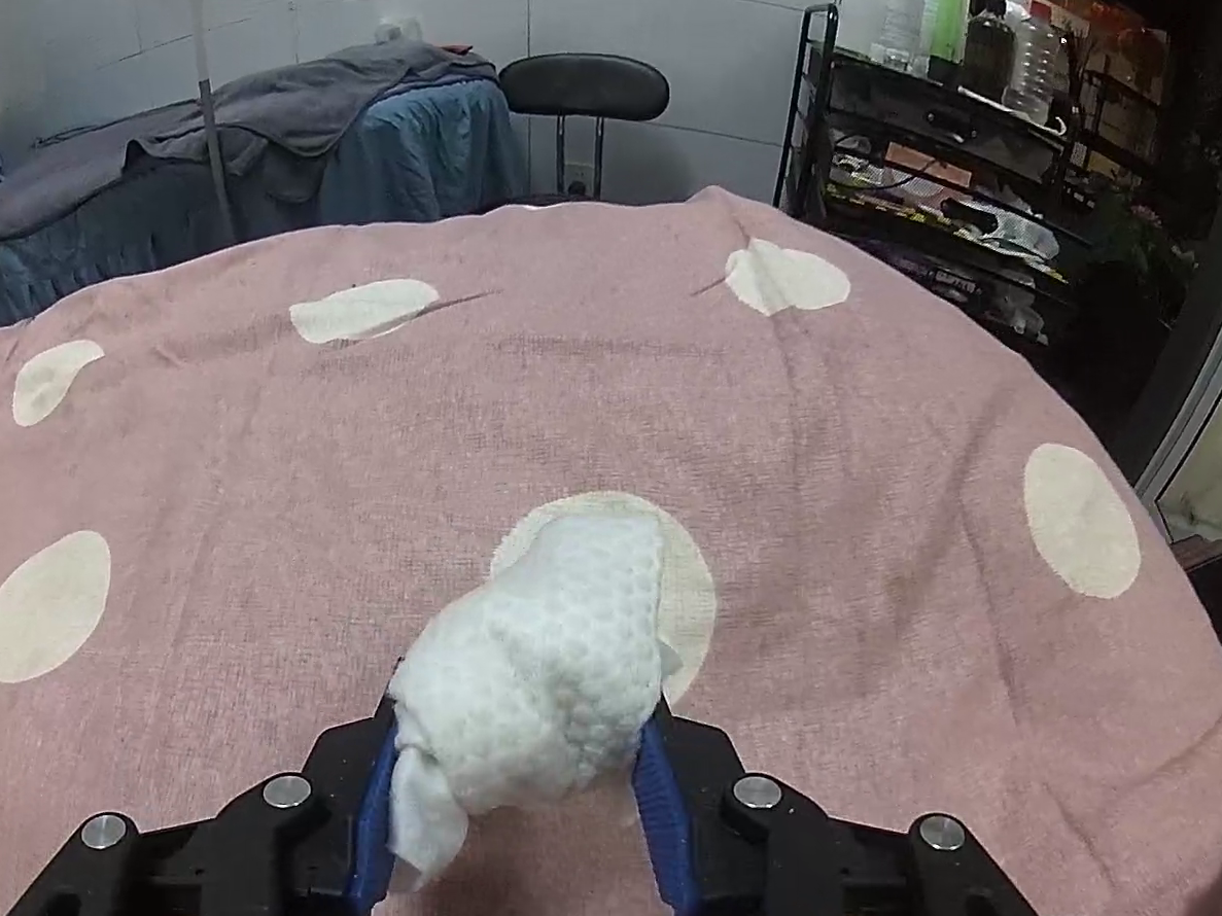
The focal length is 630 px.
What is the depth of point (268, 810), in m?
0.072
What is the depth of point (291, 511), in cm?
19.5
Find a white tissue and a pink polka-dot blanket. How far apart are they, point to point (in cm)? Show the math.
White tissue: at (531, 684), depth ≈ 9.8 cm
Pink polka-dot blanket: at (85, 559), depth ≈ 19.2 cm
Offset in the image plane ≈ 16.3 cm
Depth offset = 19.2 - 9.8 = 9.4 cm
Total distance = √(offset in the image plane² + depth offset²) = √(16.3² + 9.4²) = 18.8 cm
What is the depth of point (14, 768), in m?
0.134
